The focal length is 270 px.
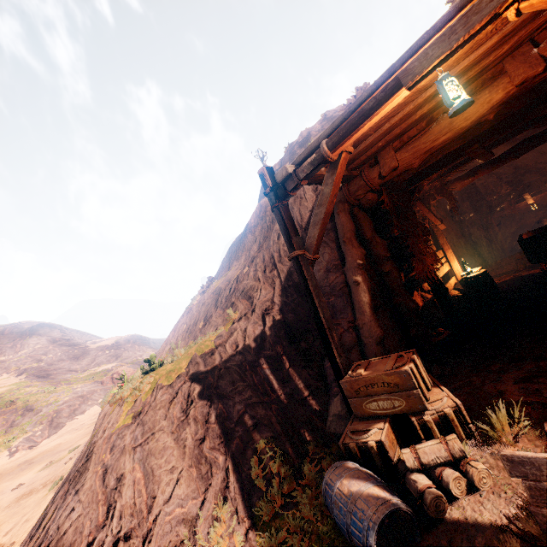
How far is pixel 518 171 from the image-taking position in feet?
45.7

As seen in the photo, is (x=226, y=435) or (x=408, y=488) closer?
(x=408, y=488)

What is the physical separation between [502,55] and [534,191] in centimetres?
1670

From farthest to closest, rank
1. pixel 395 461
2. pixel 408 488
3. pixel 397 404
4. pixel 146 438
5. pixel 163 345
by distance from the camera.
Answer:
pixel 163 345 > pixel 146 438 > pixel 397 404 > pixel 395 461 > pixel 408 488

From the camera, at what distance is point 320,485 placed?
12.9 feet

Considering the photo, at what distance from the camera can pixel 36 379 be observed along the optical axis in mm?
42062

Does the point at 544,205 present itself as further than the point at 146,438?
Yes

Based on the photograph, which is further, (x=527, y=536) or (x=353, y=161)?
(x=353, y=161)

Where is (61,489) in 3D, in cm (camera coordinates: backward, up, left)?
(-521, -411, 403)

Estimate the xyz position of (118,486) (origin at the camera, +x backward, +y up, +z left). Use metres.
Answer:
(-4.25, -3.31, 2.41)

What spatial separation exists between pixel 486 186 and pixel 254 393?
16.8m

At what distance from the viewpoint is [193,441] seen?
4727mm

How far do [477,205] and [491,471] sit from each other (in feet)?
56.6

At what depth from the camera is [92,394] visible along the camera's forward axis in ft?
108

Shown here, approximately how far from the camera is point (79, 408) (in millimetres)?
29984

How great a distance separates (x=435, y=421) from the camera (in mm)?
3627

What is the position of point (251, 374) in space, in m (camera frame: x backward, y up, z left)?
(-5.86, -2.17, 0.47)

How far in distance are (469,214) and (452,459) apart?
52.8 ft

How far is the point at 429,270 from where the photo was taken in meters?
7.26

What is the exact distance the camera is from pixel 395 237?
745cm

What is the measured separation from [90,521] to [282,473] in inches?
111

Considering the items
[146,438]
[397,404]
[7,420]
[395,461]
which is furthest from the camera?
[7,420]

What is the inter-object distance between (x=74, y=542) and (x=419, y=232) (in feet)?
29.4
